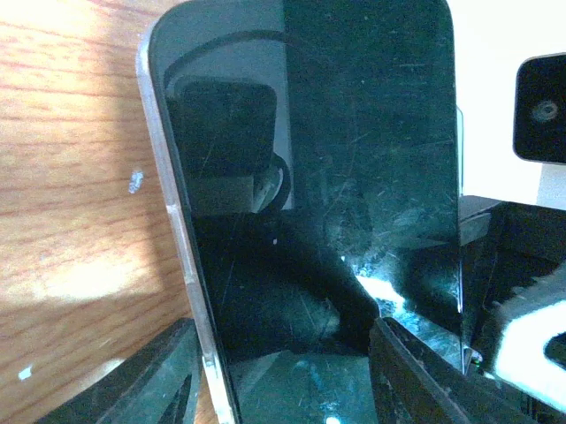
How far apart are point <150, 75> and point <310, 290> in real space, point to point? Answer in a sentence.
The distance of point <150, 75> from point <310, 290> is about 2.6 inches.
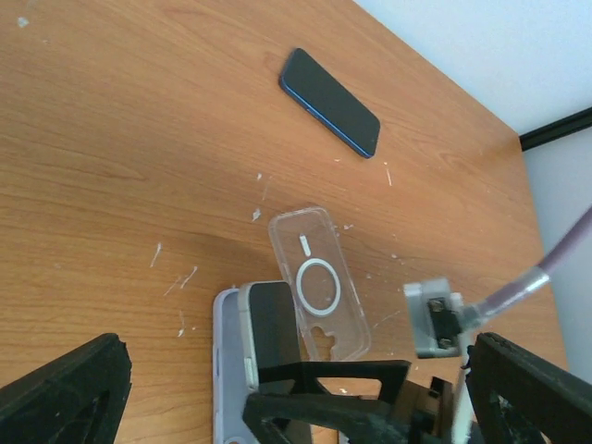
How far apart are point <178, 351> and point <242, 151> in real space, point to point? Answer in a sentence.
The distance of point <178, 351> from point <242, 151> is about 7.2 inches.
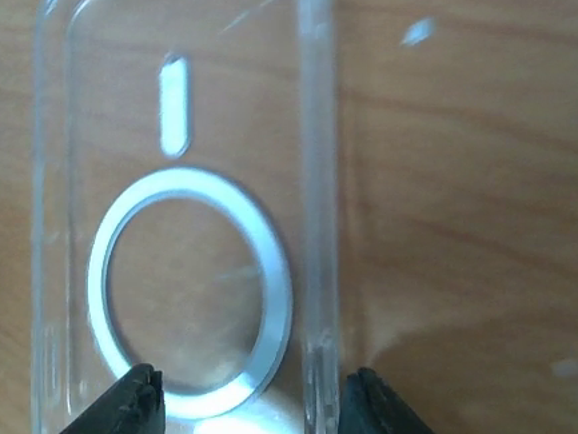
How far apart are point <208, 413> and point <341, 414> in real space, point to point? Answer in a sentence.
The distance of point <208, 413> from point <341, 414> is about 1.2 inches.
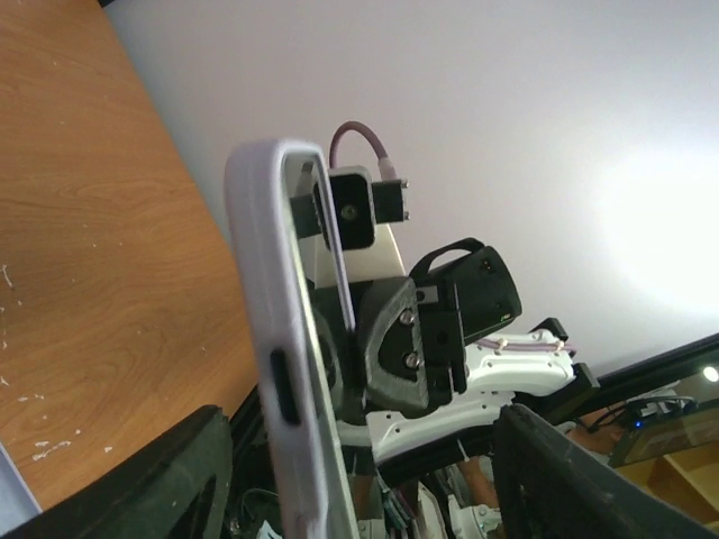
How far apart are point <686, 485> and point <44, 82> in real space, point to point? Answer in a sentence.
The distance of point <686, 485> from point <44, 82> is about 181.7 inches.
